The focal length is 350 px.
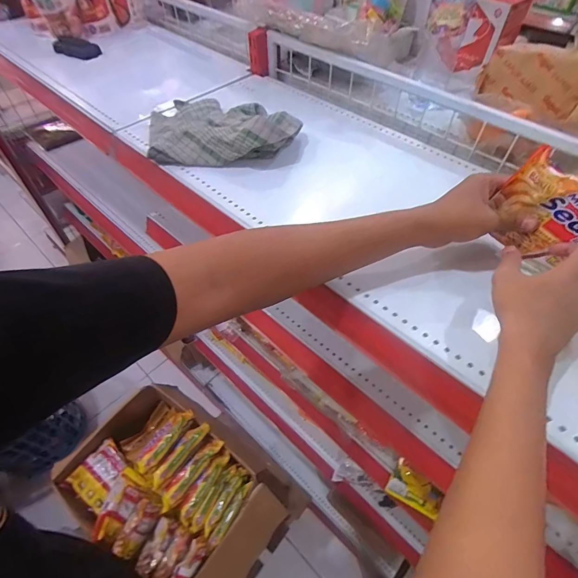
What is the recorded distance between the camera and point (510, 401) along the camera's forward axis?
268 millimetres

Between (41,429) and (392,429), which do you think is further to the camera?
(41,429)

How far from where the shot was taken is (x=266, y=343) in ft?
2.536

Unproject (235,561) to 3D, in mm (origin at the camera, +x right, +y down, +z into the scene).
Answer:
(-103, 523, 678)

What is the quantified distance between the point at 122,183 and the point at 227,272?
1.353 metres

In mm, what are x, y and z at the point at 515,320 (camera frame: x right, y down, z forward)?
(199, 28, 311)

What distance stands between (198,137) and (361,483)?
2.805 ft

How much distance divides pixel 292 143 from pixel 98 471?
2.478ft

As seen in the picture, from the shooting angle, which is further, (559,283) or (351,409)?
(351,409)

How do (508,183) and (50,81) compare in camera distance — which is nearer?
(508,183)

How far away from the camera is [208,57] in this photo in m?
0.907

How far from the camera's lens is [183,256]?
30.2 cm

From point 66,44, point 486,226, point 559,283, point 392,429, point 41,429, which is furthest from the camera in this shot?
point 41,429

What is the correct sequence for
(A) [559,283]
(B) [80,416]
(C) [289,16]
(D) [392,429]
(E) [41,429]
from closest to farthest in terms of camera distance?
(A) [559,283] → (D) [392,429] → (C) [289,16] → (E) [41,429] → (B) [80,416]

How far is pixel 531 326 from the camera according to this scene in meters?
0.303

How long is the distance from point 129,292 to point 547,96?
2.022ft

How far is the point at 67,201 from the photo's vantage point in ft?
4.979

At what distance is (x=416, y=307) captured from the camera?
39.0 centimetres

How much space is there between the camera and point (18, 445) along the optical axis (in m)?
1.092

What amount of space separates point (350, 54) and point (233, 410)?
123.4 centimetres

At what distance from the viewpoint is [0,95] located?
1225 mm

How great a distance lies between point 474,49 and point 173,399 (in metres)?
1.007

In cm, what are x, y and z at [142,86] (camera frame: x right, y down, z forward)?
(-40.2, -55.4, 96.6)
